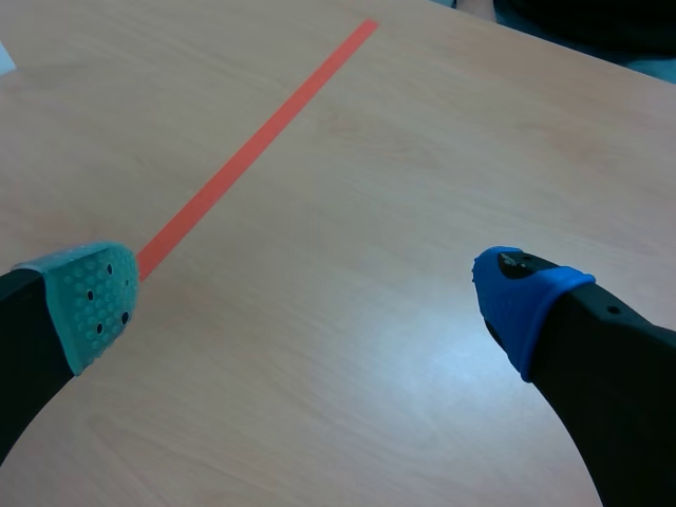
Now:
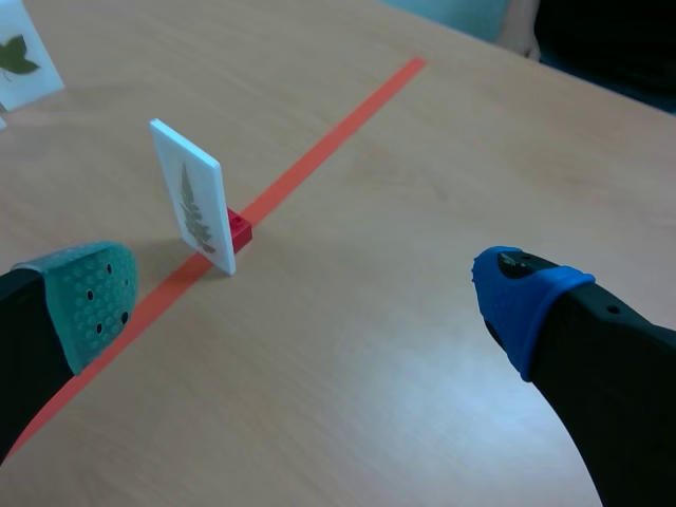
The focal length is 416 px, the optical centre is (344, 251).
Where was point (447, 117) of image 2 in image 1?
[401, 75]
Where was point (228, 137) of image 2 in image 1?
[193, 108]
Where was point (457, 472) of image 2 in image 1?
[435, 384]
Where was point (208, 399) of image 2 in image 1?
[203, 347]
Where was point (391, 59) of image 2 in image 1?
[344, 22]
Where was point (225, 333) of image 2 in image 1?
[212, 287]
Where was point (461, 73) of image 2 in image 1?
[411, 32]
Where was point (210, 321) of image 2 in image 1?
[197, 278]
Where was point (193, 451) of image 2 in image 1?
[195, 393]
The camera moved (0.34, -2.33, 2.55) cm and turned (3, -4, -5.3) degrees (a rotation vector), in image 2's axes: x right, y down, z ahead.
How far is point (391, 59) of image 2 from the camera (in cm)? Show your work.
Match in image 1: (344, 22)
Lens distortion: small
With the camera's turn undone = (344, 22) rotated by (-3, 4, 5.3) degrees = (392, 51)
Disparity in y = 51 - 59 = -8 px, too small to triangulate
Depth ≈ 49.5 cm
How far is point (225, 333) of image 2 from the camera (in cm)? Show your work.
Match in image 1: (212, 287)
Lens distortion: small
With the camera's turn undone = (212, 287) rotated by (-3, 4, 5.3) degrees = (239, 297)
Disparity in y = 297 - 333 = -36 px
Pixels from centre = 297 - 251 = 46 px
Depth = (focal length × move down - pixels from centre × move ahead) / disparity = (416 × (-2.33) - 46 × 2.55) / (-36) = (-969.28 - 117.3) / (-36) = -1086.58 / (-36) = 30.2 cm
